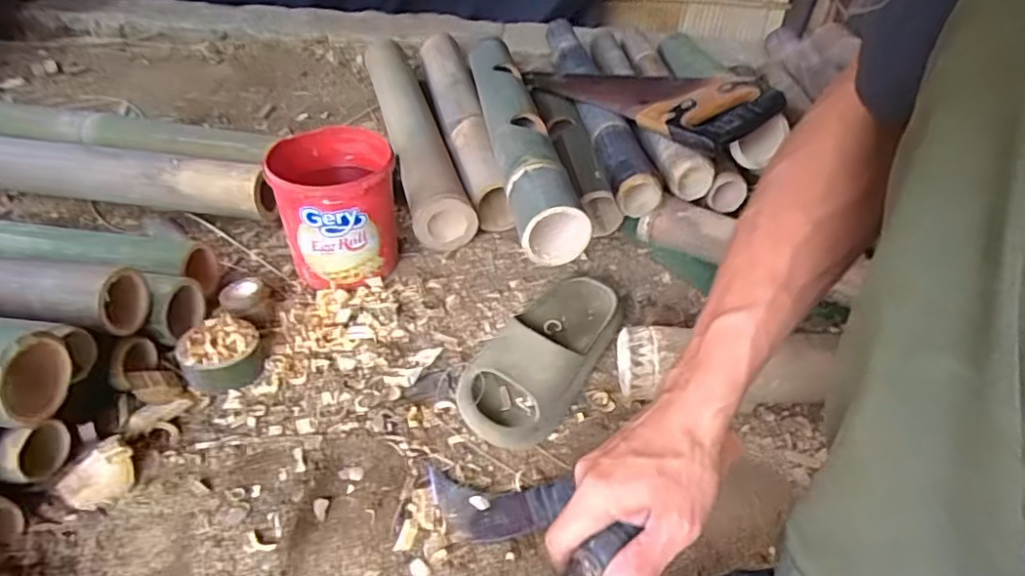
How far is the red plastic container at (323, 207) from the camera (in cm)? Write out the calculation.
Endpoints: (331, 125), (330, 287)
True size ≈ 20.0 cm
Apparent size = √((331 − 330)² + (287 − 125)²) = 162 px
Focal length ≈ 590 px
Depth = focal length × true size ÷ apparent size = 590 × 20.0 ÷ 162 = 72.8 cm
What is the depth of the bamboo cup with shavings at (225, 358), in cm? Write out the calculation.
Endpoints: (174, 354), (266, 354)
True size ≈ 9.6 cm
Apparent size = 266 − 174 = 92 px
Depth = focal length × true size ÷ apparent size = 590 × 9.6 ÷ 92 = 61.6 cm
